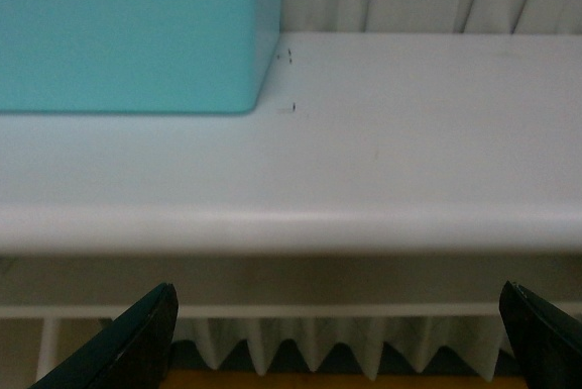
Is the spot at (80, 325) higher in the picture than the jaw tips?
no
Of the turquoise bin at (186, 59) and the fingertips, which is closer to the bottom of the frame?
the fingertips
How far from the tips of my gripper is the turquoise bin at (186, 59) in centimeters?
24.3 centimetres
